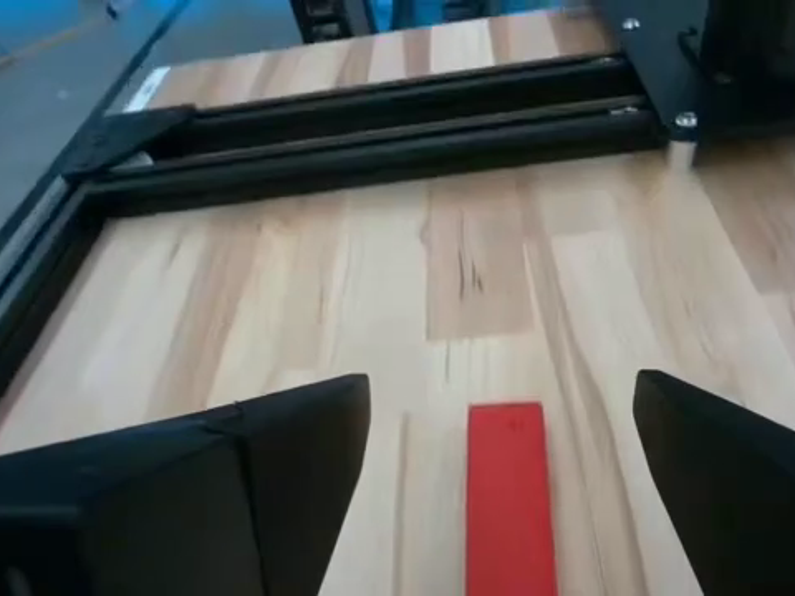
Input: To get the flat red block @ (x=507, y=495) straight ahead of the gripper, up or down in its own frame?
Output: Down.
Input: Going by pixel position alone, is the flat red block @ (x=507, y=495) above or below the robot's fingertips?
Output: Below.
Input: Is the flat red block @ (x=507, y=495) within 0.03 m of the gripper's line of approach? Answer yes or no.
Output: No.
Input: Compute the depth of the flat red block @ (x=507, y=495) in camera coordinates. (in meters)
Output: 0.157 m.
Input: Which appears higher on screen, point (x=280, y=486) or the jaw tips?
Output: The jaw tips.
